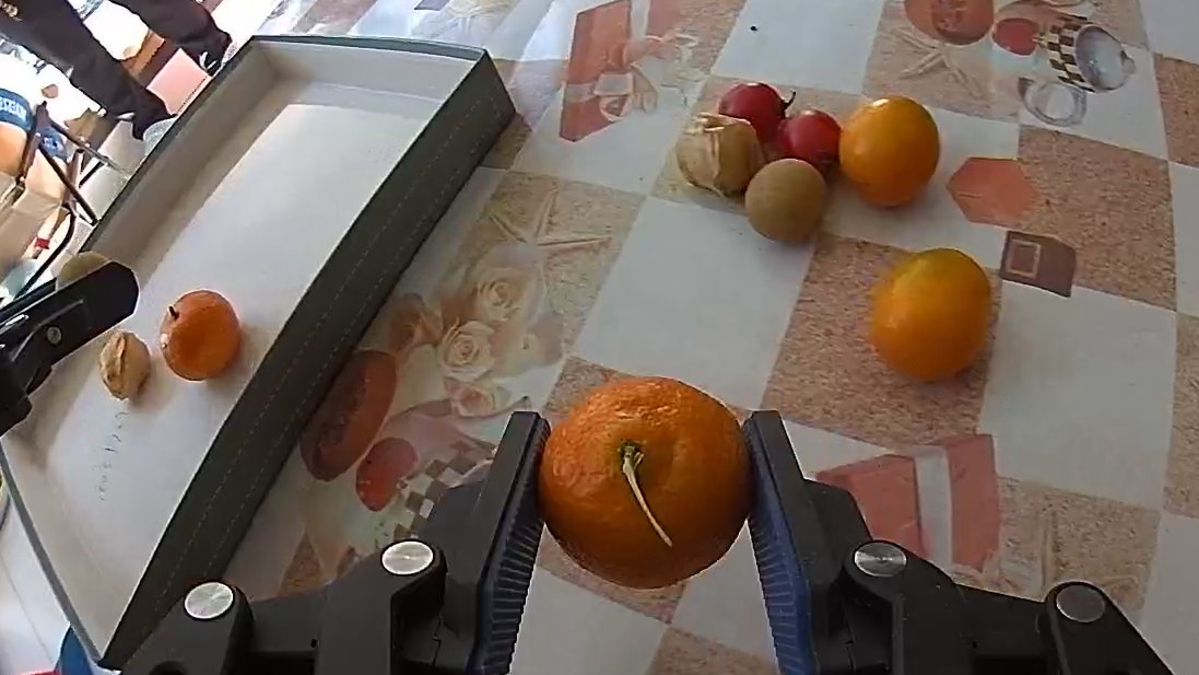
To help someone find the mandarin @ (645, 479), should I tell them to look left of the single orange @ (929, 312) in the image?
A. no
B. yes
B
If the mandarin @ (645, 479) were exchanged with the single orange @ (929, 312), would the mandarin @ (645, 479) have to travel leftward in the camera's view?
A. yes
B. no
B
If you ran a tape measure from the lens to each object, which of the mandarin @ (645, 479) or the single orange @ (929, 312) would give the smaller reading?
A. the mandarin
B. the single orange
A
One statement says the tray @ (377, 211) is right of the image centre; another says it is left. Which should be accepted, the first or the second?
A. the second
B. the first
A
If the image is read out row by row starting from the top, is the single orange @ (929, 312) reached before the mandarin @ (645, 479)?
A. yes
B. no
A
